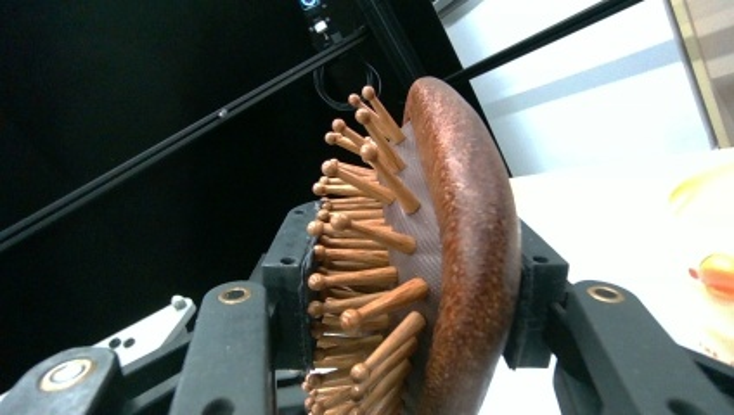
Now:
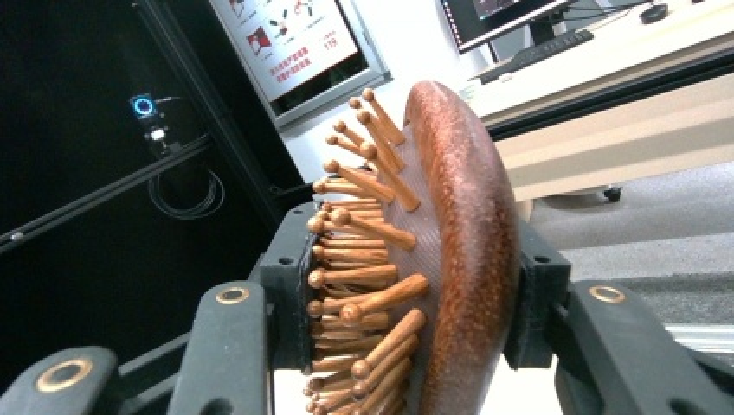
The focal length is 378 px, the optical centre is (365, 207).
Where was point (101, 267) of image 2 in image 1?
[280, 149]
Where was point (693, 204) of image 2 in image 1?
out of view
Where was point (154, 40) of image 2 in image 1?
out of view
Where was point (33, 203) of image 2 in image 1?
[230, 88]
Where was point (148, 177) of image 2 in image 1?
[313, 67]
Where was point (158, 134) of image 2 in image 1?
[321, 25]
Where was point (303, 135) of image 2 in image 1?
[460, 21]
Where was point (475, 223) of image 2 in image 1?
moved
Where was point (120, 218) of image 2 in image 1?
[293, 107]
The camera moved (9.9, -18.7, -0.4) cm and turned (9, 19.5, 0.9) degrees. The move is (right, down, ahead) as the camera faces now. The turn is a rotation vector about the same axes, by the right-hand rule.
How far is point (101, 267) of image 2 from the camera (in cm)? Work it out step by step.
In image 1: (280, 149)
Lens distortion: small
Without the rotation = (280, 149) rotated by (-9, -19.5, -0.9) degrees = (129, 208)
Shift in y = 208 - 267 = -59 px
Pixels from centre = 208 - 207 = 1 px
Depth = (focal length × move down - pixels from centre × move ahead) / shift = (378 × (-18.7) - 1 × (-0.4)) / (-59) = (-7068.6 - (-0.4)) / (-59) = -7068.2 / (-59) = 119.8 cm
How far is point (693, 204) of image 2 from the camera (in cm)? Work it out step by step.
In image 1: out of view, so can't triangulate
Depth ≈ 140.9 cm
